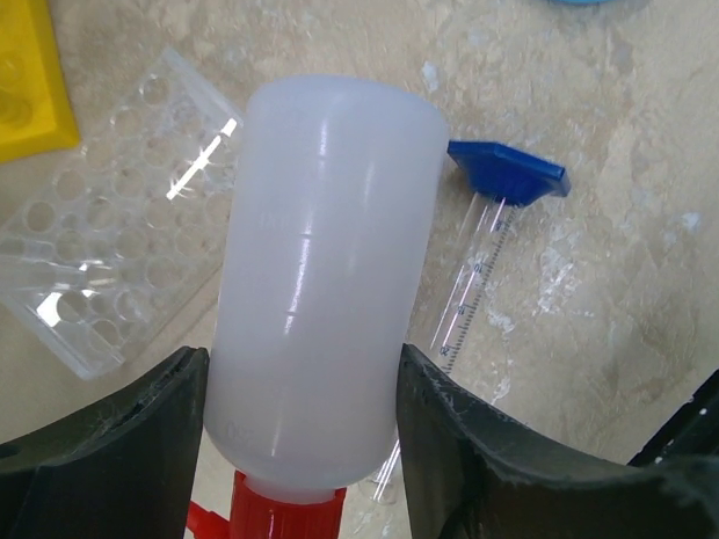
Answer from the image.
1. Depth estimate for the translucent squeeze bottle at [320, 246], please. Answer in millimetres. Number only. Answer 'n/a' if you can't see it.
121
